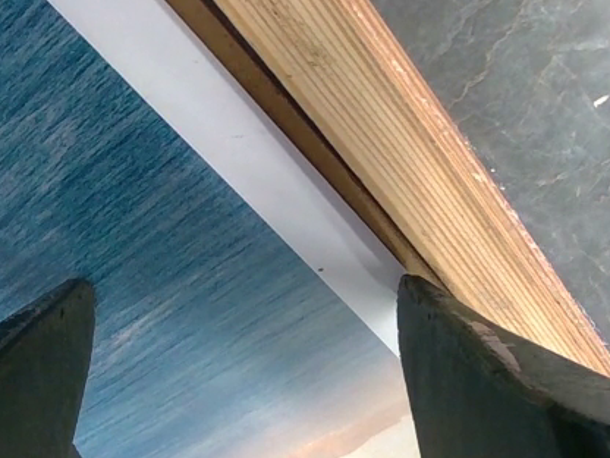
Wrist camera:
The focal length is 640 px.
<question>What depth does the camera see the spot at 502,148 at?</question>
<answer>~14.2 centimetres.</answer>
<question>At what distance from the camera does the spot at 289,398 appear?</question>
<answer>~17.2 centimetres.</answer>
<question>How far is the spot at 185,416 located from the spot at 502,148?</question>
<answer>~10.6 centimetres.</answer>
